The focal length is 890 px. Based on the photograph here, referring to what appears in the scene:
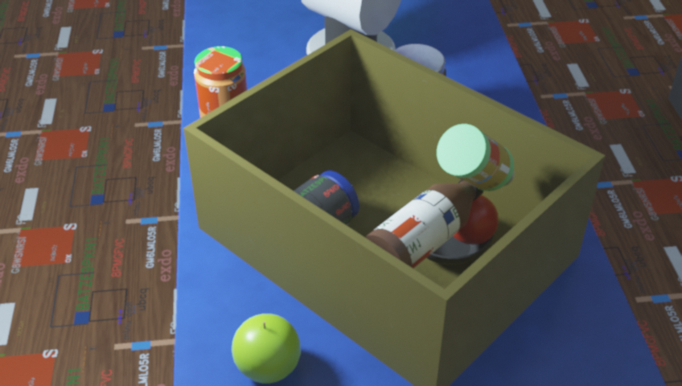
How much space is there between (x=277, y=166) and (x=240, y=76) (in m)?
0.134

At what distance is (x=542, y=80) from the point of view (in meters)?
2.558

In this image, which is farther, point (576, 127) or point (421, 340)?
point (576, 127)

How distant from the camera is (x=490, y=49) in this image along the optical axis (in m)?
1.500

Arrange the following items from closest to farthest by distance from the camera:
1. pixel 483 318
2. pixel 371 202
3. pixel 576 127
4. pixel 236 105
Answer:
1. pixel 483 318
2. pixel 236 105
3. pixel 371 202
4. pixel 576 127

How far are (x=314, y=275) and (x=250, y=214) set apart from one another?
0.110 meters

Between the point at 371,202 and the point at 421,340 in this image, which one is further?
the point at 371,202

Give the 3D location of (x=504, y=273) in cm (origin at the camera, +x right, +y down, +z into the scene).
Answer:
(17.7, 8.8, 96.3)

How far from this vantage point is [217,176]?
1.073 m

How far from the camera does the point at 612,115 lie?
7.998 feet

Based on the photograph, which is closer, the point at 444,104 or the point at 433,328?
the point at 433,328

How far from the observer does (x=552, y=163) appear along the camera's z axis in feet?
3.553

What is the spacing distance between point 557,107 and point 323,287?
1602mm

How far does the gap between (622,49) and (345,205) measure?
181.8 centimetres

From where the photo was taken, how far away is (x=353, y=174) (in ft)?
4.134

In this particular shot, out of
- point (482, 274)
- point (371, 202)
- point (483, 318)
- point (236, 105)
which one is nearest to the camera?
point (482, 274)

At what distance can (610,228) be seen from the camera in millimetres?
2113

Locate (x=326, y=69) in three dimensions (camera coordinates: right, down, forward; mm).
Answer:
(-19, -169, 1217)

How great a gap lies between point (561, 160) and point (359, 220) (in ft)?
0.923

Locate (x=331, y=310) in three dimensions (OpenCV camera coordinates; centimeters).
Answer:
(-1.1, 13.9, 104.5)

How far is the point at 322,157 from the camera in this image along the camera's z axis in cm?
128.9

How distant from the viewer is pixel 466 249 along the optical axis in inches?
45.13

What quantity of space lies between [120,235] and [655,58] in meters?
1.632
